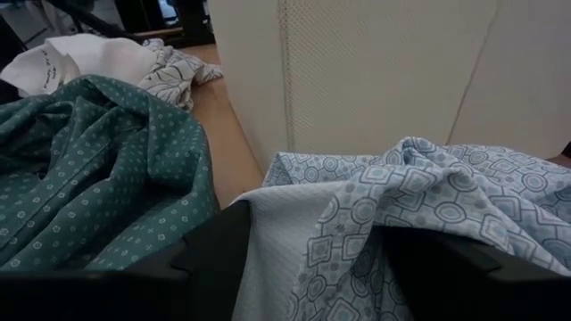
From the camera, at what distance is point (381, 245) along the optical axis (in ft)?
0.312

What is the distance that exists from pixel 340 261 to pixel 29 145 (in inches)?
10.81

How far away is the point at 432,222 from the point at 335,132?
0.126 meters

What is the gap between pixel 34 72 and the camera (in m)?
0.422

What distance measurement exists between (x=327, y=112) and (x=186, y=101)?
0.296 metres

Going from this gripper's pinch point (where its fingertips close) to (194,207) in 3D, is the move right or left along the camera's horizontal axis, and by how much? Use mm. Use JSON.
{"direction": "left", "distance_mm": 66}

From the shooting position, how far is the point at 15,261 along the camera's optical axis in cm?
14.3

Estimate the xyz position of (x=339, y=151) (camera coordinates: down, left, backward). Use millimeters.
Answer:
(-7, -36, -207)

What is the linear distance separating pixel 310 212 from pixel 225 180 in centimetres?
22.0

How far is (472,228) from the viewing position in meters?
0.070

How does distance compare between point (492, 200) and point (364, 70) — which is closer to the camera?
point (492, 200)

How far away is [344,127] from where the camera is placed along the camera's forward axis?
0.193 meters

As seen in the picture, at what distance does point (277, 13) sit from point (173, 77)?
30.7 cm

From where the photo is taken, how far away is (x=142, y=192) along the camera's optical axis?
222 mm

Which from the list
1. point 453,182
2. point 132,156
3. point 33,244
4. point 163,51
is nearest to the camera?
point 453,182

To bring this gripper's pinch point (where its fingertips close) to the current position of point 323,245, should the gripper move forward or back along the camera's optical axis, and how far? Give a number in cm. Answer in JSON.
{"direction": "back", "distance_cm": 3.3}

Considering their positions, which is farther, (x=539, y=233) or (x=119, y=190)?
(x=119, y=190)

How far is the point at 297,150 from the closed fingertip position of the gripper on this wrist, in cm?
9.3

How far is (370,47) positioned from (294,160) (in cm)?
8.6

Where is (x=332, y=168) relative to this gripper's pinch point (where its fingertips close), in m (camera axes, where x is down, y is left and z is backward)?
(-0.015, -0.007, -0.010)

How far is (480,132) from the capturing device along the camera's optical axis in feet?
0.822

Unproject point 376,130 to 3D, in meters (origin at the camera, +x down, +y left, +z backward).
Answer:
(-0.022, -0.061, -0.201)

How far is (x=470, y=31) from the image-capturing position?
17.5 cm

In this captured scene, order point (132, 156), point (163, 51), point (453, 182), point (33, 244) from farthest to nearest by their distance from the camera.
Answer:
point (163, 51), point (132, 156), point (33, 244), point (453, 182)

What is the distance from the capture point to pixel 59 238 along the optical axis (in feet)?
0.515

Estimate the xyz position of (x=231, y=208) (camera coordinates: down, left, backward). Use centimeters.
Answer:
(1.5, 1.9, -9.5)

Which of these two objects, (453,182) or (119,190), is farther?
(119,190)
